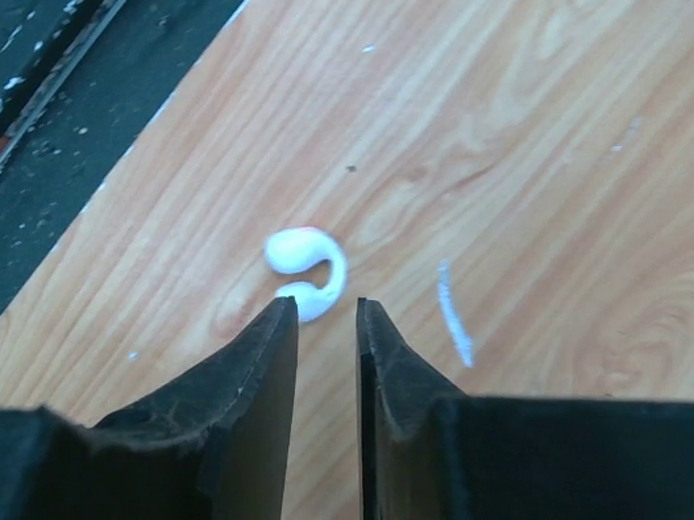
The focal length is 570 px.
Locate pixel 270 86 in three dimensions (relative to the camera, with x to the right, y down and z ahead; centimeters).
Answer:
(-2.3, -5.3, 17.2)

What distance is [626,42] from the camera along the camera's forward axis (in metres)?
0.17

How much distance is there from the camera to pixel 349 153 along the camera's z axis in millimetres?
174

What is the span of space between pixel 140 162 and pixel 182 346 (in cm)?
5.8

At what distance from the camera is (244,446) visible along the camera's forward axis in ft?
0.28

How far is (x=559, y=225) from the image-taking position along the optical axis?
17.7cm

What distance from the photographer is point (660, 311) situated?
0.18 m

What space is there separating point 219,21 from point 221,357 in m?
0.13

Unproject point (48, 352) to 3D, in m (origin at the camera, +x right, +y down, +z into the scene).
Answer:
(-0.093, 0.029, 0.174)

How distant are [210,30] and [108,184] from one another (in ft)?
0.21

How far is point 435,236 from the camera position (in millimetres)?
176

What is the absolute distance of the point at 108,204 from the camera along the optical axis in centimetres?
17.2

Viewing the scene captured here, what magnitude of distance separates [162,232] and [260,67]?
0.192 ft

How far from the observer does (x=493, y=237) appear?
0.580ft

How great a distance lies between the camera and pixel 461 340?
179 millimetres

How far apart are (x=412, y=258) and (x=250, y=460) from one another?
0.321 ft

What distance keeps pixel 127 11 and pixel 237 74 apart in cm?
5.3

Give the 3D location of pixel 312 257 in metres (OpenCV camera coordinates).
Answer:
(-0.011, -0.001, 0.175)
